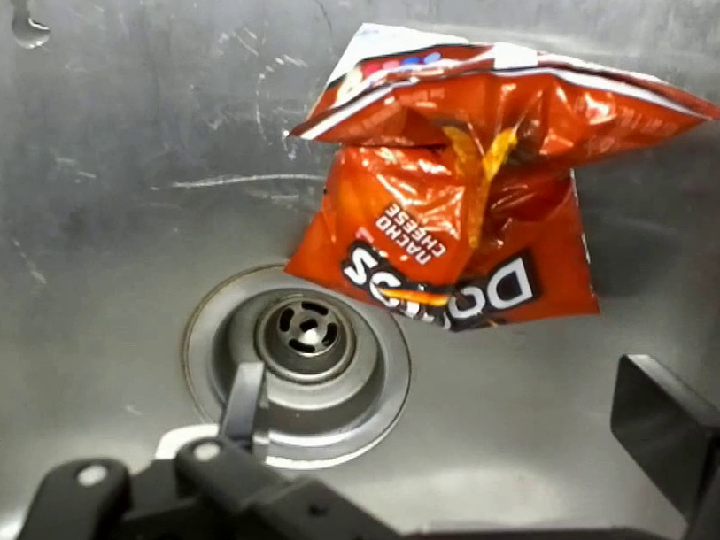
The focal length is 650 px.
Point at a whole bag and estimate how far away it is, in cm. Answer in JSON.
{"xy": [445, 208], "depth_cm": 22.5}
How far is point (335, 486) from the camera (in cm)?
34.9
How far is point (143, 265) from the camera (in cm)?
30.5
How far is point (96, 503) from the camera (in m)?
0.10
